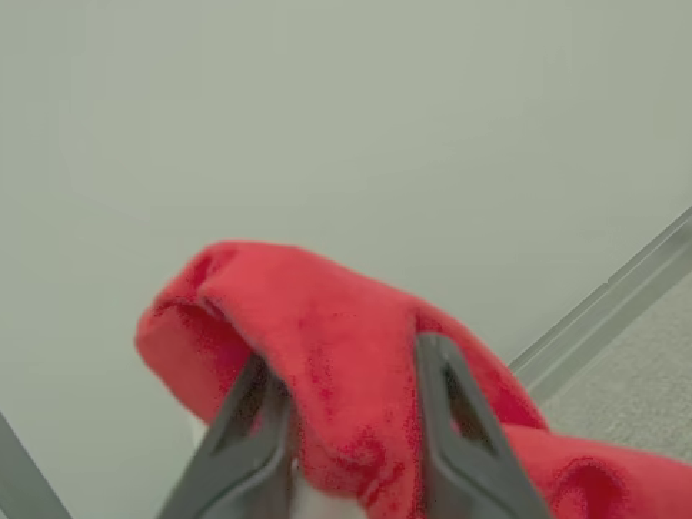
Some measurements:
What's the z-distance of the spot at (53, 250) from the camera in m? Tell me briefly.

Estimated at 0.455 m.

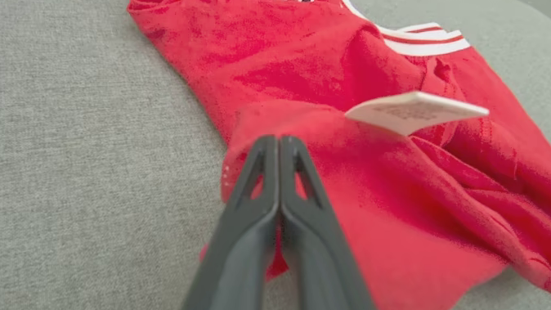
What's the z-distance of the spot at (45, 170) from the camera in m? Tell me briefly.

Estimated at 0.164 m.

